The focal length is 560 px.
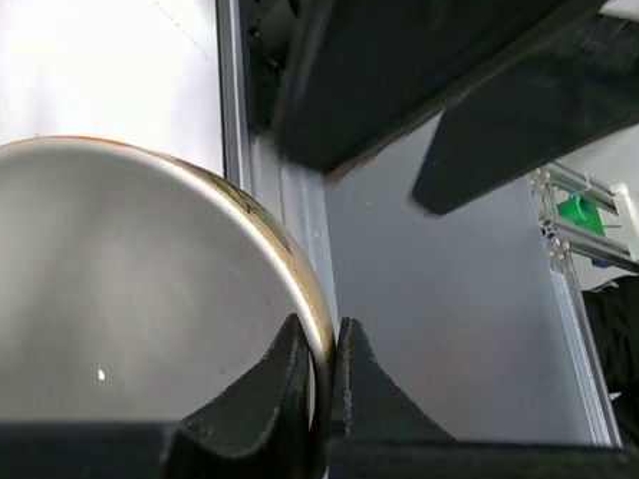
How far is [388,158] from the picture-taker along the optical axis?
0.620m

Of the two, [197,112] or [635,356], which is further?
[635,356]

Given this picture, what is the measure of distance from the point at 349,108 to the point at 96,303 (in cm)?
10.4

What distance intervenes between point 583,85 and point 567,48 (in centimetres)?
1.3

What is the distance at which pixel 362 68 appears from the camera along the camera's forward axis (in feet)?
0.328

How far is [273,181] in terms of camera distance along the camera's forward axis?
19.44 inches

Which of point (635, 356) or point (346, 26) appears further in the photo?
point (635, 356)

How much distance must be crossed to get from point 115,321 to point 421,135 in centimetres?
56.9

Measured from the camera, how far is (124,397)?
16.6 cm

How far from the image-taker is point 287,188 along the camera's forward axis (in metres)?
0.502

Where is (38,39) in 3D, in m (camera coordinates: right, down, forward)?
(-0.193, -0.137, 0.401)

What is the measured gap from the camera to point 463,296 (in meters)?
0.619

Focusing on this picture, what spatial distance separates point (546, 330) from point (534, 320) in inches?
1.05

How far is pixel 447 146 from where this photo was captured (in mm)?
185

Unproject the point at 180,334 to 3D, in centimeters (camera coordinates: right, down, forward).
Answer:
(-4.1, 2.8, 16.6)

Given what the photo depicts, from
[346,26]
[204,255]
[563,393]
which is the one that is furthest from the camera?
[563,393]

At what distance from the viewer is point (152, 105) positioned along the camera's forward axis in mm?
443

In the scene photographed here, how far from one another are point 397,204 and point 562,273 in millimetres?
350

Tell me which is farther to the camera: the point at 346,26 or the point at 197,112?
the point at 197,112

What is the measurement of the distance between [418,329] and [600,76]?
40.8 cm

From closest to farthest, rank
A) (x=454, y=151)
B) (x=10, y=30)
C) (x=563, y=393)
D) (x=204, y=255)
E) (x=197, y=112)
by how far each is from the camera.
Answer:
(x=204, y=255) < (x=454, y=151) < (x=10, y=30) < (x=197, y=112) < (x=563, y=393)

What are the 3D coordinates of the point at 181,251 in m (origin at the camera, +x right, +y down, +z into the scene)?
(-0.038, 0.004, 0.159)

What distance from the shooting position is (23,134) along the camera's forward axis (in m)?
0.370
